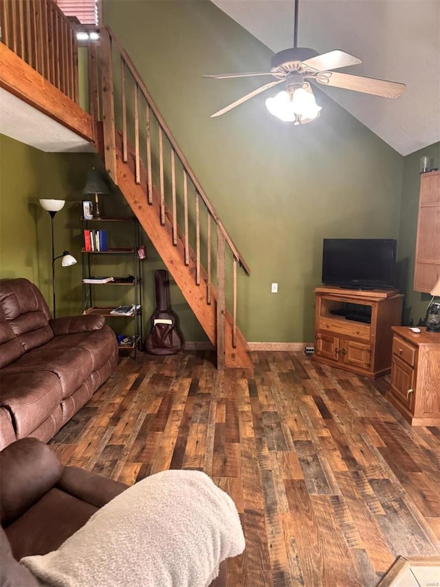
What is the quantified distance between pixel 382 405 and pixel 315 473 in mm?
1244

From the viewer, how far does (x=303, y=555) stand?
1.73m

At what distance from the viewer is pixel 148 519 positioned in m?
0.99

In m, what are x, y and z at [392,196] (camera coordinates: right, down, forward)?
(2.02, -1.14, 4.46)

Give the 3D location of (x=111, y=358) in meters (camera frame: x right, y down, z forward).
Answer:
(-1.07, 0.63, 3.73)

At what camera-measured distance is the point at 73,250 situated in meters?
4.71

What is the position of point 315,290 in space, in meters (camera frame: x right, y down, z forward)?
(1.07, -0.04, 4.25)

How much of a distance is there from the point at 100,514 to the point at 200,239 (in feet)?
12.3

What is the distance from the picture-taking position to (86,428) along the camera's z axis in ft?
9.31

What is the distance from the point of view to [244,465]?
7.82 ft

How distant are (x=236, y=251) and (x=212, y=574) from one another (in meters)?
3.19

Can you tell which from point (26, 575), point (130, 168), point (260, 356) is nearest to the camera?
point (26, 575)

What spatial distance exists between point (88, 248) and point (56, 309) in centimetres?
98

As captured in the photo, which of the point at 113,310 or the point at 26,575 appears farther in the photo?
the point at 113,310

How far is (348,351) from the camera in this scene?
4.05 m

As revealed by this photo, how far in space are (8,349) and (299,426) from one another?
7.67ft

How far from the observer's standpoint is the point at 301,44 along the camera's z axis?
12.6 ft

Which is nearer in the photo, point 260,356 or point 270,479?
point 270,479

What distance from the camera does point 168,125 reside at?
14.7ft

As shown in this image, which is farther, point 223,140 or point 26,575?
point 223,140

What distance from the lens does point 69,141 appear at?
388 cm

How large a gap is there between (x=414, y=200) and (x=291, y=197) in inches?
52.6

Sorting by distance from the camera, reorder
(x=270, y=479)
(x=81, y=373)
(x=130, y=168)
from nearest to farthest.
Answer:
(x=270, y=479) < (x=81, y=373) < (x=130, y=168)
